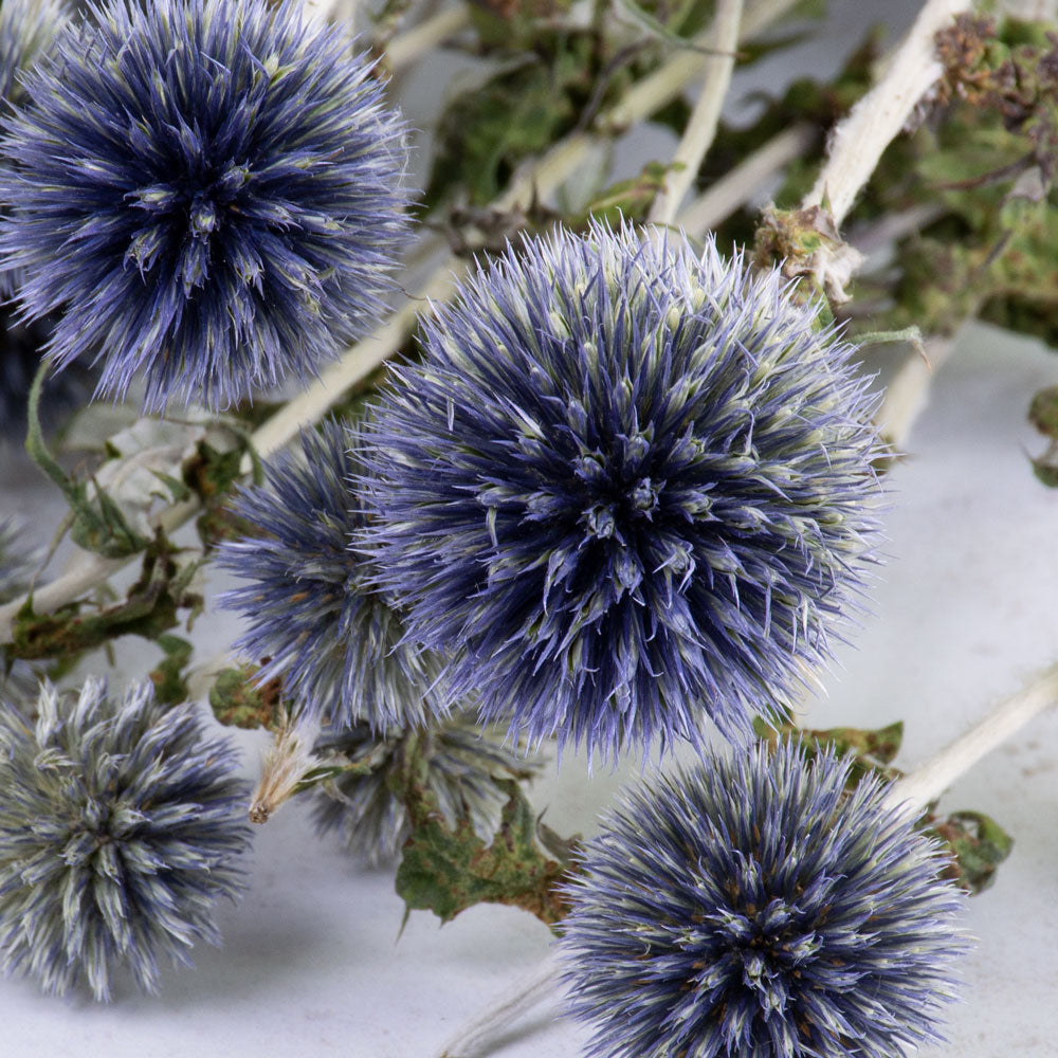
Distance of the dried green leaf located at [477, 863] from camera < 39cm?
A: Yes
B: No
A

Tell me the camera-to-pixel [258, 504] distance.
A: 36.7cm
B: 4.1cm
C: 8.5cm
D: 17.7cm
D

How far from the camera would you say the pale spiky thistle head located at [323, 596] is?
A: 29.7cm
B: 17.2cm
B

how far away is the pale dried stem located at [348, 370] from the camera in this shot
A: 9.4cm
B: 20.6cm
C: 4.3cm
B

